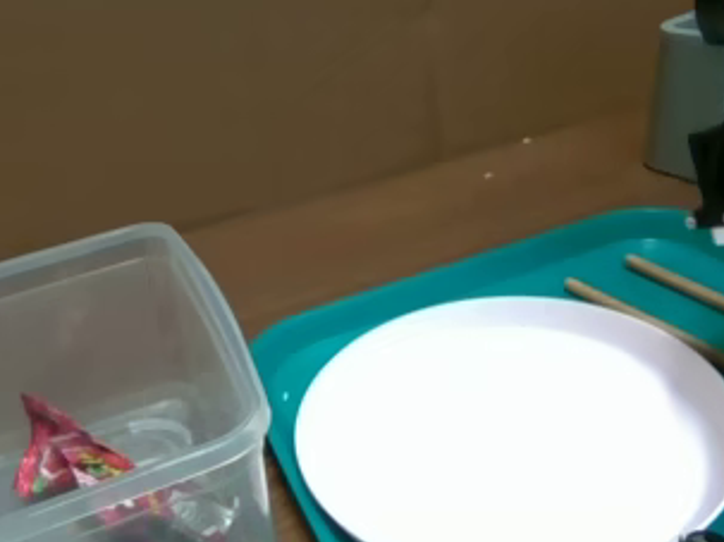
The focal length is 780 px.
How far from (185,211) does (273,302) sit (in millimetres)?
155

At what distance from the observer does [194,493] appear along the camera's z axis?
0.219 metres

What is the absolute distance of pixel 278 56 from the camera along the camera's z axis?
58.8 centimetres

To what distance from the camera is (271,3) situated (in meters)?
0.571

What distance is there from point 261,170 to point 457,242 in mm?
178

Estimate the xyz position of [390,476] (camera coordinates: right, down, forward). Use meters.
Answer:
(0.012, 0.089, 0.337)

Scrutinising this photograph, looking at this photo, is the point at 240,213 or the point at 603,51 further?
the point at 603,51

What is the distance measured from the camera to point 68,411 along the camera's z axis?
1.252 feet

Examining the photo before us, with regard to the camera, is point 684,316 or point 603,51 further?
point 603,51

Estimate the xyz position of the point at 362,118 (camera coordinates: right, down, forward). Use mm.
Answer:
(-2, -124, 636)

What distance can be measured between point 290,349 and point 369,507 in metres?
0.133

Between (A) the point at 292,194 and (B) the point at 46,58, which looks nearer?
(B) the point at 46,58

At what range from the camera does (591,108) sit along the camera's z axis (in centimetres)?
71.5

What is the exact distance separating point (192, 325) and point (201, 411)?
0.202 ft

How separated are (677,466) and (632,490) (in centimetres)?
2.2

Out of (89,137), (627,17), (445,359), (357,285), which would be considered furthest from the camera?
(627,17)

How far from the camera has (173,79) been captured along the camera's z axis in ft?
1.859

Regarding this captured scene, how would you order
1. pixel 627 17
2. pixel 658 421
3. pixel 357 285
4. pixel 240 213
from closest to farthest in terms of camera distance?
1. pixel 658 421
2. pixel 357 285
3. pixel 240 213
4. pixel 627 17

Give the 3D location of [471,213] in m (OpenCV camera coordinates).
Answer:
(0.079, -0.042, 0.581)

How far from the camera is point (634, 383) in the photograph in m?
0.367

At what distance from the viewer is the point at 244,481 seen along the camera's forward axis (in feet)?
0.743

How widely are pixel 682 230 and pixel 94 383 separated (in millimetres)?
358

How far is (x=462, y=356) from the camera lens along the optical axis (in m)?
0.399
